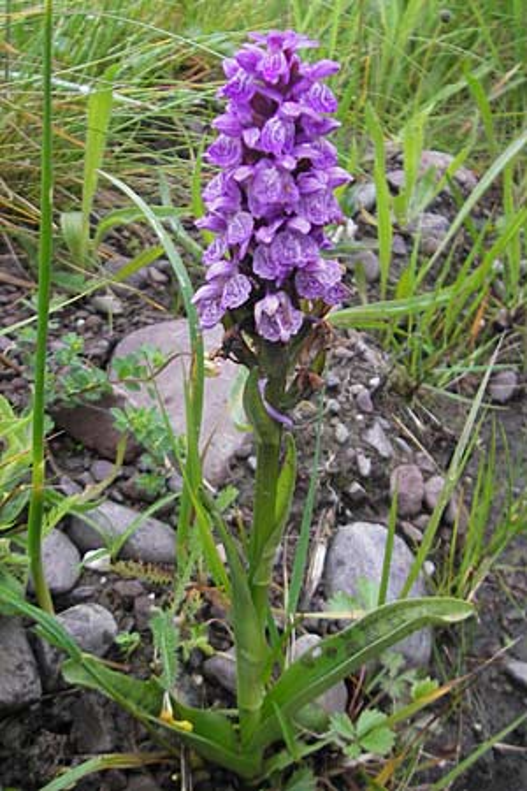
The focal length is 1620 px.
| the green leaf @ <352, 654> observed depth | 19 in |
